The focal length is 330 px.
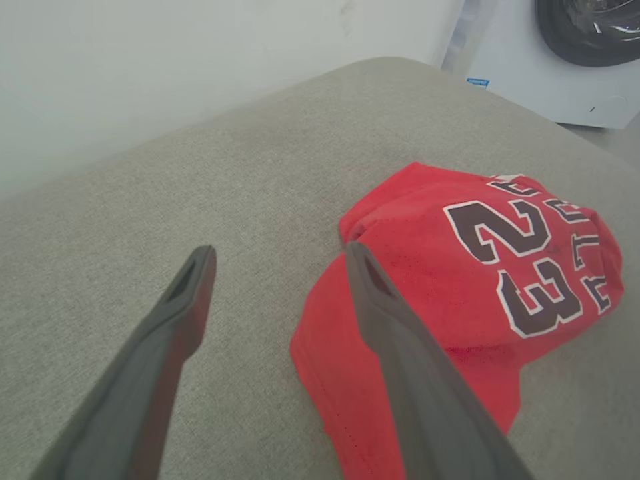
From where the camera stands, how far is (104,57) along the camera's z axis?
0.41 m

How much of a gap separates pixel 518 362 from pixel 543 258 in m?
0.08

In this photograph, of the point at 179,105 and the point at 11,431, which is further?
the point at 179,105

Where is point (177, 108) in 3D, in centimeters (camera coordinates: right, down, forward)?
(-24.2, -22.3, 52.6)

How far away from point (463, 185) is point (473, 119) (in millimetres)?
218

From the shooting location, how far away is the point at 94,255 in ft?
0.81

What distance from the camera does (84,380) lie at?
0.19 metres

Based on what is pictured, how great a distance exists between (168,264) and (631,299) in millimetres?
390

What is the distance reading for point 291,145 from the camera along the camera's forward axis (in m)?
0.36

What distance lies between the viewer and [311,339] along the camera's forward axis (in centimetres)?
19.6

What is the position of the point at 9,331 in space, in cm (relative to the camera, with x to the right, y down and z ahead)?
(-21.4, 6.4, 20.4)

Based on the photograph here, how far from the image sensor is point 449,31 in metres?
0.97

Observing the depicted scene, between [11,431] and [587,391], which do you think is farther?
[587,391]

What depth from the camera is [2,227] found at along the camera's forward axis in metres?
0.27

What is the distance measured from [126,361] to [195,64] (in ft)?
1.84

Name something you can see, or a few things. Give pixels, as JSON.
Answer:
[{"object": "white washing machine", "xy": [579, 61]}]

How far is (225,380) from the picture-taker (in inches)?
7.95

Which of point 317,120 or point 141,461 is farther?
point 317,120
